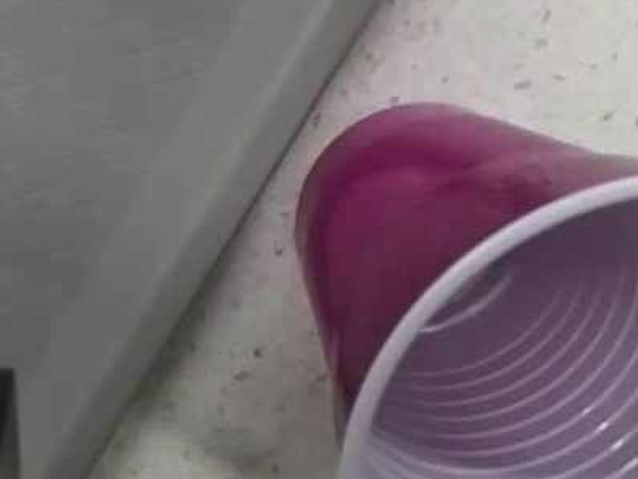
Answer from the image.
**Question:** At what distance from the camera does the point at <218, 366> appear?
A. 48 centimeters
B. 30 centimeters
**Answer:** B. 30 centimeters

**Question:** Judge whether the point at <181, 250> lies more than 60 centimeters away from the camera.
A. No
B. Yes
**Answer:** A. No

**Question:** How far is the point at <181, 250> from the point at <345, 247>? In cm, please. Round it.
**Answer:** 5 centimeters

**Question:** quick q: the point at <261, 47> under 17 centimeters from the cam?
A. Yes
B. No
**Answer:** B. No

